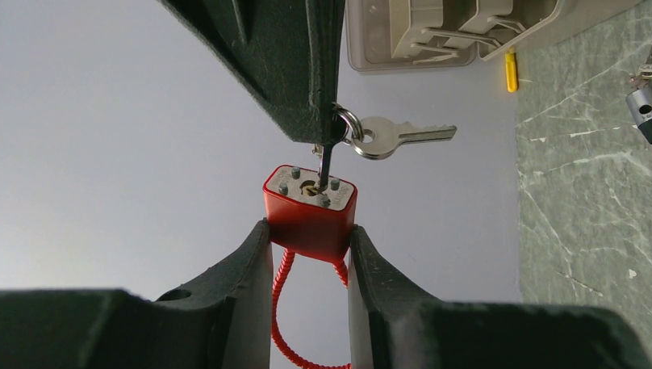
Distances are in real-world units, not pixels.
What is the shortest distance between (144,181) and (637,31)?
0.794 m

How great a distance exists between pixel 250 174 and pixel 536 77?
1.794ft

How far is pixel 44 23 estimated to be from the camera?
672 mm

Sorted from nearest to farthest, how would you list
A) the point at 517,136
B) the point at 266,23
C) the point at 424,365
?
the point at 424,365 < the point at 266,23 < the point at 517,136

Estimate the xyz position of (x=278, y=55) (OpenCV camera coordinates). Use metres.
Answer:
(-0.014, -0.037, 0.101)

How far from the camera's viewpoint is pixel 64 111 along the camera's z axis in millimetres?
681

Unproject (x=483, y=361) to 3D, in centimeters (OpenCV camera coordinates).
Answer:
(1.4, 1.6, 3.0)

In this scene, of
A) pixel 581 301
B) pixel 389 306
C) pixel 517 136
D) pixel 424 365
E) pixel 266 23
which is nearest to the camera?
pixel 424 365

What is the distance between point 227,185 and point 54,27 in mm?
445

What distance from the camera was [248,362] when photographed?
0.247 ft

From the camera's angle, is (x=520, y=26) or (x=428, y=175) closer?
(x=520, y=26)

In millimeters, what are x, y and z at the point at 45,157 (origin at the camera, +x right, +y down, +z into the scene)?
(-551, -52, 687)

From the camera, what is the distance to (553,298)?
57.8 cm

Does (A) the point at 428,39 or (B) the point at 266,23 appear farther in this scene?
(A) the point at 428,39

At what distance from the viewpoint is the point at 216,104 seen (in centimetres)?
67.9

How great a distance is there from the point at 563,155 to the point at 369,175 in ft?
1.083

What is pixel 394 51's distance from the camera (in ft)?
2.012

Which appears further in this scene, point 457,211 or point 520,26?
point 457,211

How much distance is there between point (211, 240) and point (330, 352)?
0.336 metres

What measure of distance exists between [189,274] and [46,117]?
412 millimetres

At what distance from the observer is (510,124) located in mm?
684

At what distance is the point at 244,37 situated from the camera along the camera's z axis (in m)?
0.101

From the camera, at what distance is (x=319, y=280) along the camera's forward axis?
70.9 centimetres
